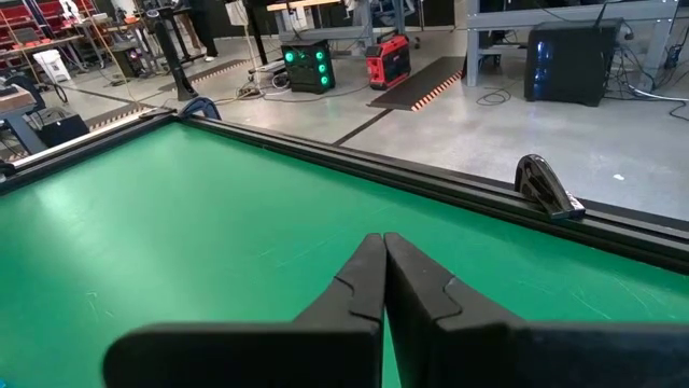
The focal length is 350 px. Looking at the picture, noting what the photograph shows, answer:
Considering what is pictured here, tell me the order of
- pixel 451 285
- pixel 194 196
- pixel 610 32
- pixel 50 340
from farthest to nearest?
pixel 610 32
pixel 194 196
pixel 50 340
pixel 451 285

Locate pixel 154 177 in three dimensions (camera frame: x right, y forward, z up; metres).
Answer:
(-0.274, 0.500, 0.023)

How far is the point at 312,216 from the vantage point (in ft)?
1.16

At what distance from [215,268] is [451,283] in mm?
281

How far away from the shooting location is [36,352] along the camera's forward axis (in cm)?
26.5

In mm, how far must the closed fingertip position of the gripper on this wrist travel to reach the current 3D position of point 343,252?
194

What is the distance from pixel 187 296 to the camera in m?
0.29

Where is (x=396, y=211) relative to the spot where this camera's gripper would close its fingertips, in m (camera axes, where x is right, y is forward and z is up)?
(0.040, 0.226, 0.000)

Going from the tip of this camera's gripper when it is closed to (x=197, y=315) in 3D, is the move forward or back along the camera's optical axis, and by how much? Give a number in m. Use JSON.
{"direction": "forward", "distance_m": 0.160}

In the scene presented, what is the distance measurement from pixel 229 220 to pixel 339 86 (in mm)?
3060

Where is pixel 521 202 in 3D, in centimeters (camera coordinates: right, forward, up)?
(15.4, 30.0, -0.8)

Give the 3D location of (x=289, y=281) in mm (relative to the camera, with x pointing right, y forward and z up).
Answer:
(-45, 283, -72)

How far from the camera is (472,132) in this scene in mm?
2124

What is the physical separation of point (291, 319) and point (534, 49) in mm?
2628

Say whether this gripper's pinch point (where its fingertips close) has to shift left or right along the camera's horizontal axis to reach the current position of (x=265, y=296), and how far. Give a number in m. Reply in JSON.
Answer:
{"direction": "left", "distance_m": 0.072}

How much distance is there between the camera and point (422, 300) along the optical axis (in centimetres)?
6.6

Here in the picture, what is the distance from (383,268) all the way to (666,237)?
277 mm

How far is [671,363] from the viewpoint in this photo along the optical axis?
0.03 m

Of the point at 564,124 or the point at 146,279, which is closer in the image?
the point at 146,279

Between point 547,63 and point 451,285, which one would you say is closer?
point 451,285

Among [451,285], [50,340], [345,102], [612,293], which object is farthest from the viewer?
[345,102]

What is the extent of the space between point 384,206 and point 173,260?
21.1 centimetres

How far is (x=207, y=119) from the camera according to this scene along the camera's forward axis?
2.118ft

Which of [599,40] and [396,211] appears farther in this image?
[599,40]

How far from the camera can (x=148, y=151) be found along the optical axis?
597mm

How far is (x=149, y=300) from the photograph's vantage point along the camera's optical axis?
29.3 centimetres

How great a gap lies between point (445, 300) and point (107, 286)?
0.35 m
